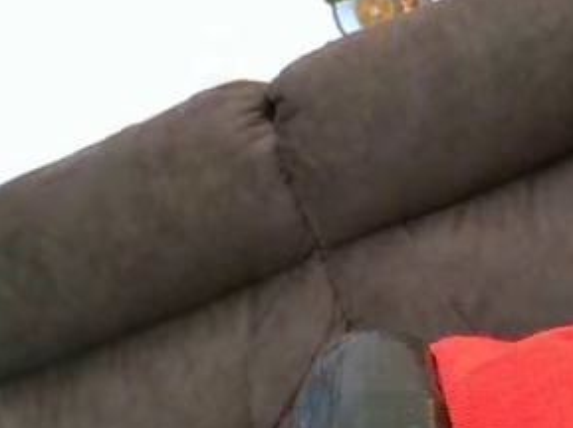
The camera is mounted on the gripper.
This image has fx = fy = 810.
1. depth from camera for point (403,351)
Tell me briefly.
The z-distance from the camera to point (403,351) is 78 mm.
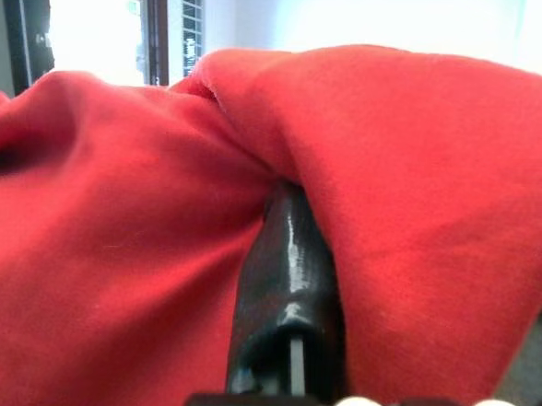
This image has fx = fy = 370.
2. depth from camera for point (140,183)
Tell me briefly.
The z-distance from the camera to point (140,183) is 81 mm.
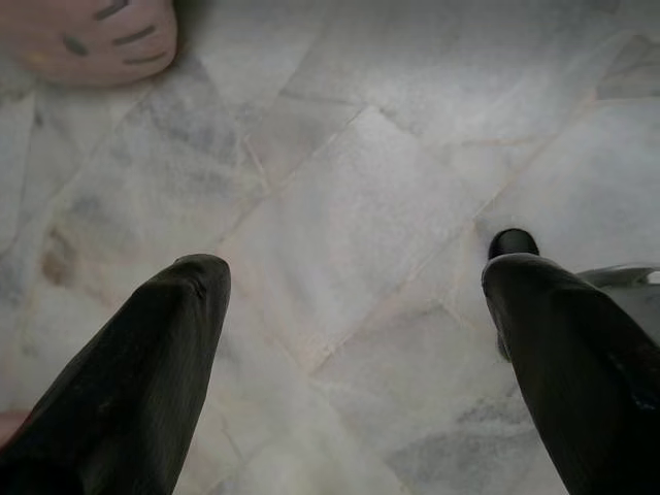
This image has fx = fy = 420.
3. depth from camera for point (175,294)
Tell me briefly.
The z-distance from the camera to point (175,294) is 74 mm.
